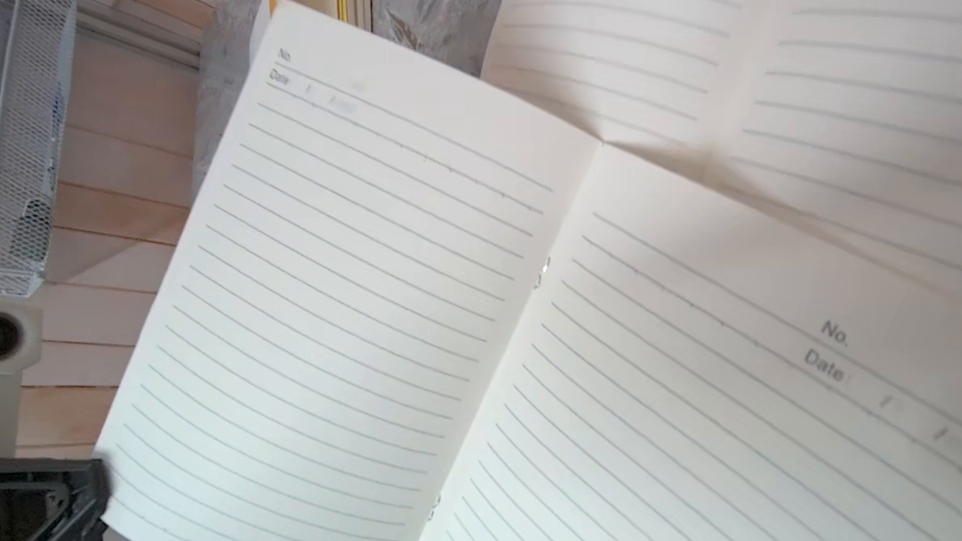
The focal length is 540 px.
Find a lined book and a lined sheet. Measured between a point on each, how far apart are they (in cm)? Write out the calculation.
Lined book: at (539, 393), depth ~ 21.9 cm
Lined sheet: at (377, 211), depth ~ 20.0 cm
Offset in the image plane ~ 8.8 cm
Depth offset = 21.9 - 20.0 = 1.9 cm
Straight-line distance = sqrt(offset in the image plane**2 + depth offset**2) = sqrt(8.8**2 + 1.9**2) = 9.0 cm
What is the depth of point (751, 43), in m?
0.172
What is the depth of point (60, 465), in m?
0.212
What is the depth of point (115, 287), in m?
0.699
